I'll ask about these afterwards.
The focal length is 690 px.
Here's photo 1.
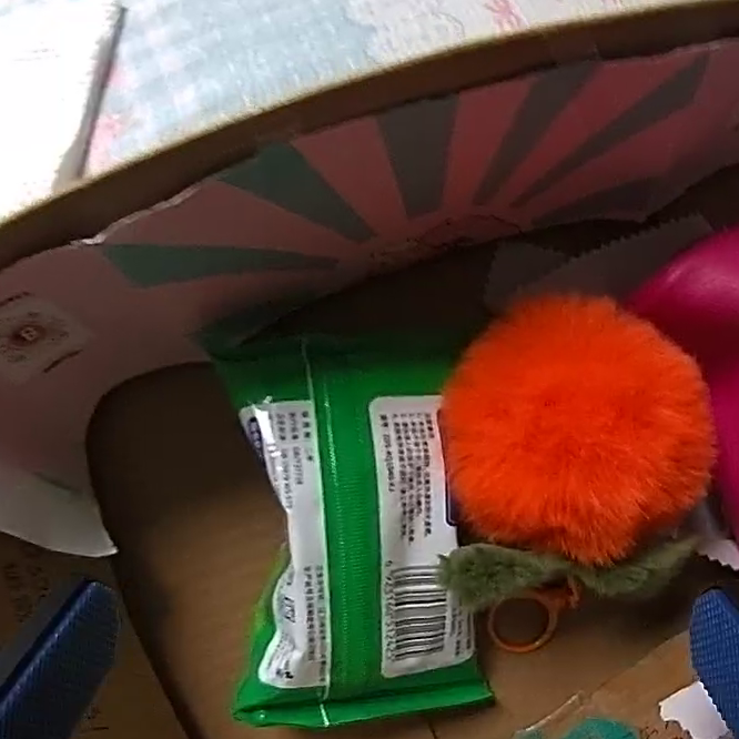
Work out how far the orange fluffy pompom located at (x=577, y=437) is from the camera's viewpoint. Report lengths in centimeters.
15.6
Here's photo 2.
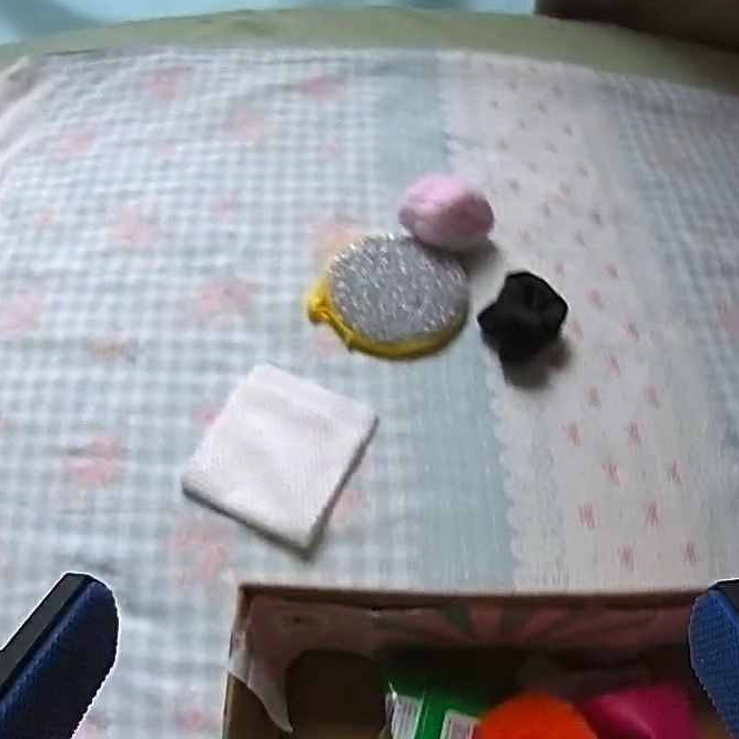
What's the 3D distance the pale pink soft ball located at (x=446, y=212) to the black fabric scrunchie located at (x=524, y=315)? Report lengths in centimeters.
10.2
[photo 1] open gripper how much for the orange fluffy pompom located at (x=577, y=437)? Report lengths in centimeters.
7.2
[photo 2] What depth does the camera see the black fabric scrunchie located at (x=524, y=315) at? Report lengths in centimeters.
48.0
